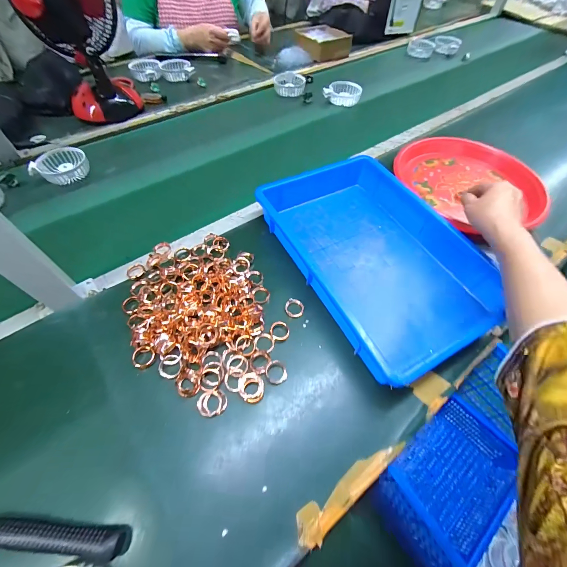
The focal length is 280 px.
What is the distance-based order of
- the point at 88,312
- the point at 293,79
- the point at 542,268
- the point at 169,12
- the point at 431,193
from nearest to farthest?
1. the point at 542,268
2. the point at 88,312
3. the point at 431,193
4. the point at 293,79
5. the point at 169,12

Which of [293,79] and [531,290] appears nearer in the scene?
[531,290]

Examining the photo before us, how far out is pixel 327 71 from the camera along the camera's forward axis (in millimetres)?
887

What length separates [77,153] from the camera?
0.581m

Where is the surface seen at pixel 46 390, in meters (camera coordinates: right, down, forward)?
(-0.295, 0.133, 0.345)

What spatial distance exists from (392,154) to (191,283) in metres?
0.501

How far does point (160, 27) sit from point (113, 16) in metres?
0.411

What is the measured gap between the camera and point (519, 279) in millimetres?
327

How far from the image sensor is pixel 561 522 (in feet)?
0.569

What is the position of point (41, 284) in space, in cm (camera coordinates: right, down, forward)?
(-32.5, 0.2, 37.3)

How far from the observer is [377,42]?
1.008 metres

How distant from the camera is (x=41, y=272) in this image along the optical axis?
1.210 feet

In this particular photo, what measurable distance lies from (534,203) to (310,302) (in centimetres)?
49.9

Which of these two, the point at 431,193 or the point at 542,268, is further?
the point at 431,193

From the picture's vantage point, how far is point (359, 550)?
87.4 cm

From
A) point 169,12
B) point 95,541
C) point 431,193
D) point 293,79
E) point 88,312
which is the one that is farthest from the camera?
point 169,12

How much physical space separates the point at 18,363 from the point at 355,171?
0.608 meters

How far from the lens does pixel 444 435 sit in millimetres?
911

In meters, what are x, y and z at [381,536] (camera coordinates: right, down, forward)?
(0.321, 0.825, 0.902)

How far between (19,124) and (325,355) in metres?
0.846

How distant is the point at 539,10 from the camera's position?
3.830 ft

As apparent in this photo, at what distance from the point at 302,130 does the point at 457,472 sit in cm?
111.0

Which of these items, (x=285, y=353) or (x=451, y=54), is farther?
(x=451, y=54)
